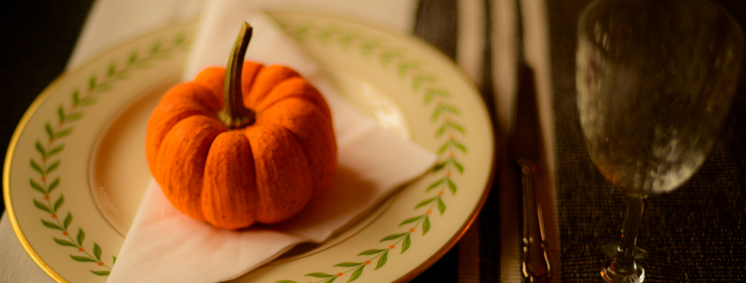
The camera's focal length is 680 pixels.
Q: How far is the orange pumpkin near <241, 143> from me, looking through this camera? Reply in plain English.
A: The distance between the camera and the orange pumpkin near <241, 143> comes out to 289 millimeters.
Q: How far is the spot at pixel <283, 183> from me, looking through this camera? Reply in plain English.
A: The distance between the camera and the spot at pixel <283, 183> comes out to 293 millimeters.
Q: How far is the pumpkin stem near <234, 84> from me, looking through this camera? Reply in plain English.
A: The distance between the camera and the pumpkin stem near <234, 84> comes out to 297 millimeters.
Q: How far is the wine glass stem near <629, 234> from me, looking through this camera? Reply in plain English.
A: The distance between the camera and the wine glass stem near <629, 234> comes out to 285 millimeters.
